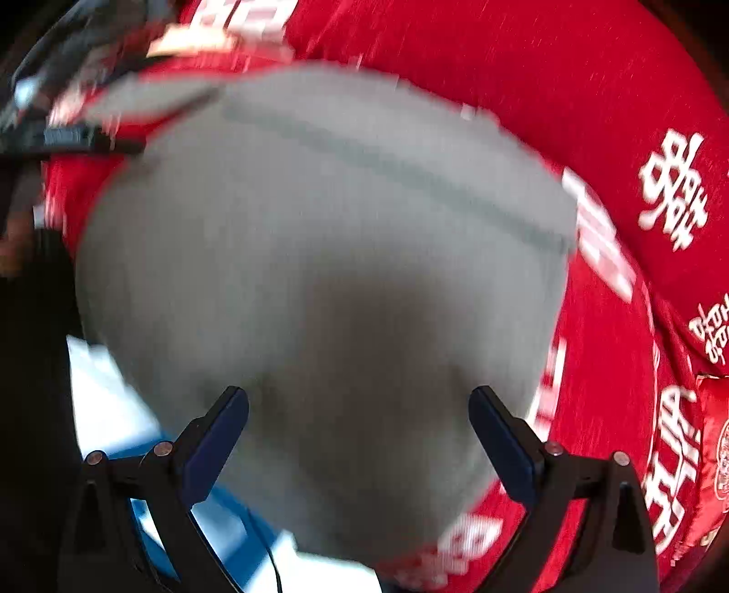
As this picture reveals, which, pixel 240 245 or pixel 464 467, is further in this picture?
pixel 240 245

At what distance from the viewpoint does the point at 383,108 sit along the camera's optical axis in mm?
259

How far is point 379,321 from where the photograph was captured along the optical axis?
0.16 meters

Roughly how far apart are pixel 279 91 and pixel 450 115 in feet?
0.72

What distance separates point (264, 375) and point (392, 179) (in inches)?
6.54

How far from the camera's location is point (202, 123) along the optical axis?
0.21 m

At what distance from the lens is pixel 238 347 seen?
14.9 centimetres

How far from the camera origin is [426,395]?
0.15 metres

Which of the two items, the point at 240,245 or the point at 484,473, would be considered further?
the point at 240,245

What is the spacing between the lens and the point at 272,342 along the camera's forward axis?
5.97 inches

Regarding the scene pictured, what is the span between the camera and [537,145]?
301 mm

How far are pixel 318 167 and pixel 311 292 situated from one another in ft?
0.35

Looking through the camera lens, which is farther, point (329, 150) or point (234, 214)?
point (329, 150)

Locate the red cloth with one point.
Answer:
(615, 114)

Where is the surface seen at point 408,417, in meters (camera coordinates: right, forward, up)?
(0.028, 0.145, -0.058)

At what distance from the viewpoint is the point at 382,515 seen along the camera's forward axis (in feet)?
0.41

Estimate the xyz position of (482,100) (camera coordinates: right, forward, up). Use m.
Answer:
(0.186, 0.298, 0.312)

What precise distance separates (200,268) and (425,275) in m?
0.14
